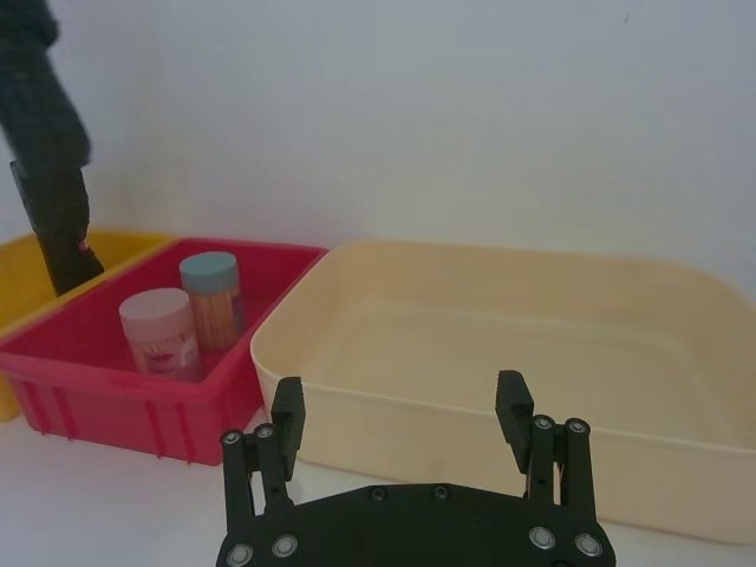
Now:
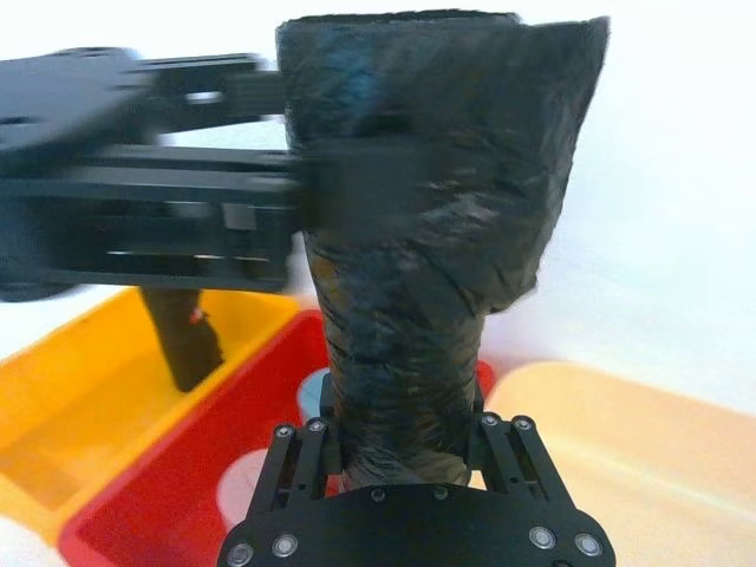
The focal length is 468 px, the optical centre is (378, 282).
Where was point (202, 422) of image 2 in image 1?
[98, 298]
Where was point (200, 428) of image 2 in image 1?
[96, 303]
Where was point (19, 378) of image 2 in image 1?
out of view
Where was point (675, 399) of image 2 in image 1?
[447, 247]
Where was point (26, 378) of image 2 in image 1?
out of view
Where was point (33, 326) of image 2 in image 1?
out of view
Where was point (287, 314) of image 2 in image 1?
[165, 241]
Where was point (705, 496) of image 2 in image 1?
[479, 316]
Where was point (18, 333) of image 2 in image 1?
out of view
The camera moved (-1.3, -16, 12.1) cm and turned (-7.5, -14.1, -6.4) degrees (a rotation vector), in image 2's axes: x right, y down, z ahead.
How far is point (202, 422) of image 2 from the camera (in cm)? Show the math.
Match in image 1: (98, 298)
Lens distortion: small
Without the rotation = (98, 298) rotated by (7.5, 14.1, 6.4) degrees = (238, 216)
Disparity in y = 216 - 422 = -206 px
Pixels from centre = 216 - 282 = -66 px
Depth = (focal length · move down - pixels from centre · move ahead) / disparity = (468 · (-16) - (-66) · 12.1) / (-206) = (-7488 - (-798.6)) / (-206) = -6689.4 / (-206) = 32.5 cm
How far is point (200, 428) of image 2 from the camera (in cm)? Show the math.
Match in image 1: (96, 303)
Lens distortion: small
Without the rotation = (96, 303) rotated by (7.5, 14.1, 6.4) degrees = (237, 220)
Disparity in y = 220 - 428 = -208 px
Pixels from centre = 220 - 282 = -62 px
Depth = (focal length · move down - pixels from centre · move ahead) / disparity = (468 · (-16) - (-62) · 12.1) / (-208) = (-7488 - (-750.2)) / (-208) = -6737.8 / (-208) = 32.4 cm
